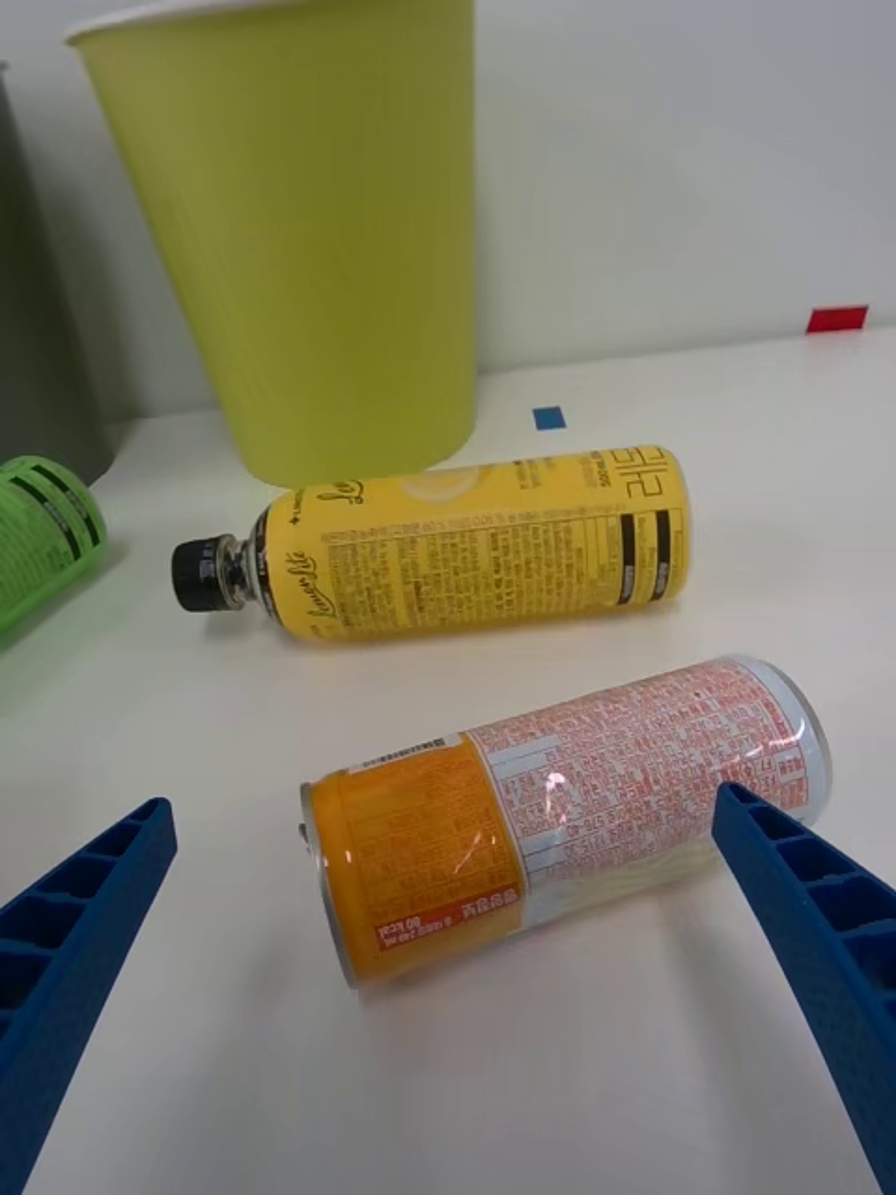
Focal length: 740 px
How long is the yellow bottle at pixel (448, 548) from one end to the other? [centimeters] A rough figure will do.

It's 20 centimeters long.

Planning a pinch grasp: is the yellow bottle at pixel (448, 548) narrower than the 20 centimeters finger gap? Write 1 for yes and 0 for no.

1

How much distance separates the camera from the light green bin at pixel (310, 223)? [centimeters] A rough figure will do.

The camera is 34 centimeters from the light green bin at pixel (310, 223).

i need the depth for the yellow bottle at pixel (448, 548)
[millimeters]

I'd say 276 millimeters.

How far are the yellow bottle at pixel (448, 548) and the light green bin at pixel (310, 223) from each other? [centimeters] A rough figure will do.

The distance is about 19 centimeters.

